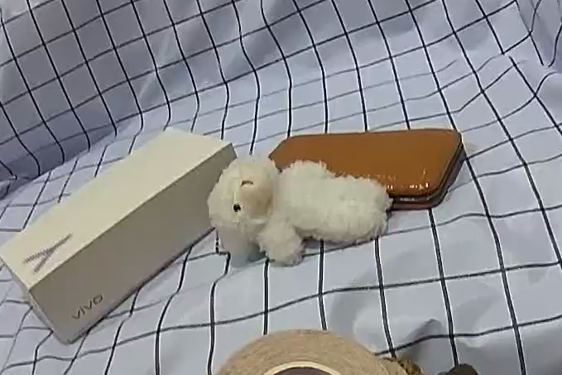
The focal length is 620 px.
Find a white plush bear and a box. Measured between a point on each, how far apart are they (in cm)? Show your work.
White plush bear: at (261, 208), depth ≈ 37.1 cm
Box: at (87, 252), depth ≈ 39.3 cm
Gap across the image ≈ 12.2 cm
Depth gap = 39.3 − 37.1 = 2.2 cm
Total distance = √(gap across the image² + depth gap²) = √(12.2² + 2.2²) = 12.4 cm
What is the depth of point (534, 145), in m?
0.392
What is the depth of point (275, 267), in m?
0.378
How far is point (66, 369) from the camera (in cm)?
37.8
